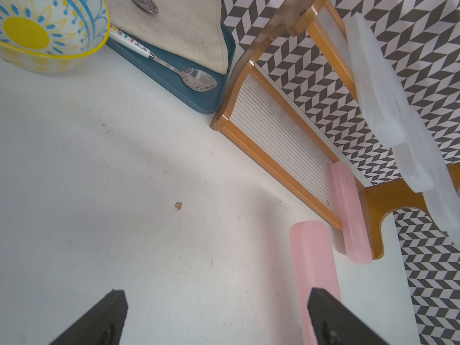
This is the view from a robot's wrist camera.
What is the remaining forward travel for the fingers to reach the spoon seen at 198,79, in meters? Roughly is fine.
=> 0.26 meters more.
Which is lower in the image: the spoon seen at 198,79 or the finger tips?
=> In the image, the finger tips appear lower than the spoon seen at 198,79.
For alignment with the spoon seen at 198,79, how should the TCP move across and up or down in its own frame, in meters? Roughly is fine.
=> Shift 0.01 meters left and 0.09 meters up.
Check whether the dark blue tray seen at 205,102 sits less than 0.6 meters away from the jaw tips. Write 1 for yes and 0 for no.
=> 1
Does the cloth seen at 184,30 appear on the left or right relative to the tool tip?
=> It's left for the cloth seen at 184,30.
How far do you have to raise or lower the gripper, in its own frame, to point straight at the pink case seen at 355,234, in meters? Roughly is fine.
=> You'd move 0.18 meters down.
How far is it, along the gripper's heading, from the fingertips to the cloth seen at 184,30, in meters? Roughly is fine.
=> Estimated 0.32 meters.
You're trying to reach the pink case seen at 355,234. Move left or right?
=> Right for the pink case seen at 355,234.
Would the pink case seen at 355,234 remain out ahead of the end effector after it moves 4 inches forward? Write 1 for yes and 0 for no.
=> 1
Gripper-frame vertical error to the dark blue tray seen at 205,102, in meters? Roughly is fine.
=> Shift 0.06 meters up.
